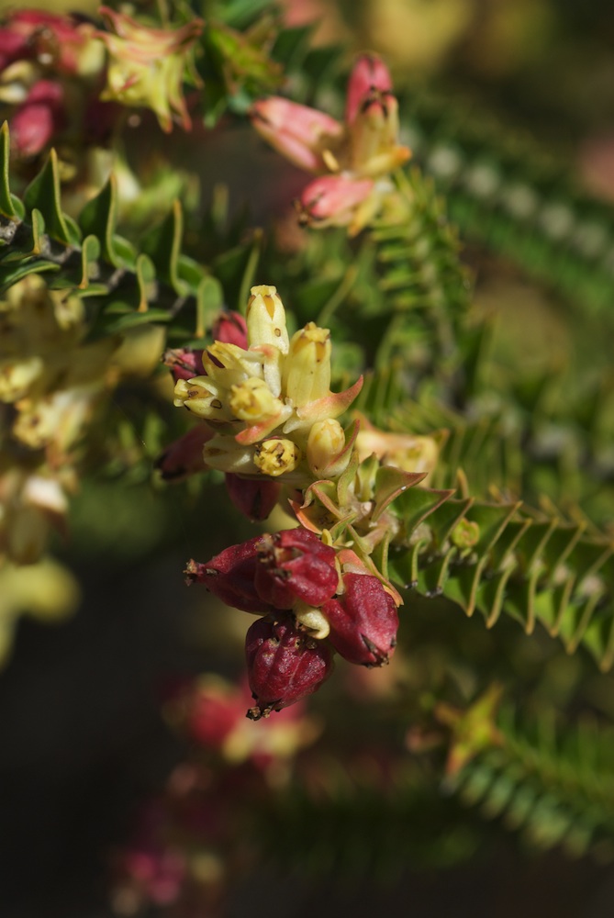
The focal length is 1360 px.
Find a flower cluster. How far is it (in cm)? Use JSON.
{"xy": [301, 611], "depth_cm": 9.3}
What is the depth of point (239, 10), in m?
0.13
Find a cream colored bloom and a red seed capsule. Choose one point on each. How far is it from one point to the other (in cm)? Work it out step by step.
Cream colored bloom: pixel (270, 398), depth: about 9.4 cm
Red seed capsule: pixel (283, 664), depth: about 9.2 cm
Difference in the image plane: about 1.8 cm
Depth difference = 9.4 - 9.2 = 0.2 cm
Total distance = sqrt(difference in the image plane^2 + depth difference^2) = sqrt(1.8^2 + 0.2^2) = 1.8 cm
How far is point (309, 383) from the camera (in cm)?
9.6
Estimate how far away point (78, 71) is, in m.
0.12
